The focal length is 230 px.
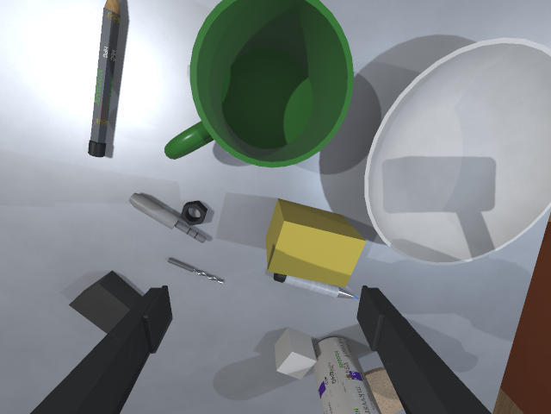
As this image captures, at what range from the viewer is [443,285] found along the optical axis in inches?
10.30

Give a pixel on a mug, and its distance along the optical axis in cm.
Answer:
(268, 81), 17.7 cm

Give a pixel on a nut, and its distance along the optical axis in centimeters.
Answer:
(191, 218), 20.9 centimeters

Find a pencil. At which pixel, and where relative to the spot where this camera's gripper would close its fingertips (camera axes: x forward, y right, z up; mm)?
(104, 78), offset (65, -118, 133)

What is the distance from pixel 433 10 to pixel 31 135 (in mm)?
326

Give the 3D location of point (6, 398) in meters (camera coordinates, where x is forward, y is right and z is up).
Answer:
(0.271, -0.319, -0.227)

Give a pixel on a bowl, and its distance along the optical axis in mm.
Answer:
(464, 154), 208 mm

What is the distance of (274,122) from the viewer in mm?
187

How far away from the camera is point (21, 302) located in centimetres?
23.0

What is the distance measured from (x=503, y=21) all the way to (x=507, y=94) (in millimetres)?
55

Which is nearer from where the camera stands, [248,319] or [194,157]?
[194,157]

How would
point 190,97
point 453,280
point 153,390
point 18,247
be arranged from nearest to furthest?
point 190,97
point 18,247
point 453,280
point 153,390

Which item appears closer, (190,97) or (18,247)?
(190,97)

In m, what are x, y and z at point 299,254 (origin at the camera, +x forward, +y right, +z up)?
(0.171, 0.018, -0.035)

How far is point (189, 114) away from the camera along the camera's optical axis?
0.184m

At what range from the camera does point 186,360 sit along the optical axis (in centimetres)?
27.2

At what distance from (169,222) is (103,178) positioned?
0.066 metres

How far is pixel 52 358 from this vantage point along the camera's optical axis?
256mm

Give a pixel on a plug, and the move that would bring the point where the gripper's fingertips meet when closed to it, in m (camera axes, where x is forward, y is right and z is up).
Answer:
[162,215], offset (0.099, -0.094, 0.034)

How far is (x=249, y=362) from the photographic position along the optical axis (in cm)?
28.0

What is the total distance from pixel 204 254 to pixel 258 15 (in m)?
0.192

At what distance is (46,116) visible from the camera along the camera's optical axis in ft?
0.583

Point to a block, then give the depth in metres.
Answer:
[312, 244], 0.170 metres
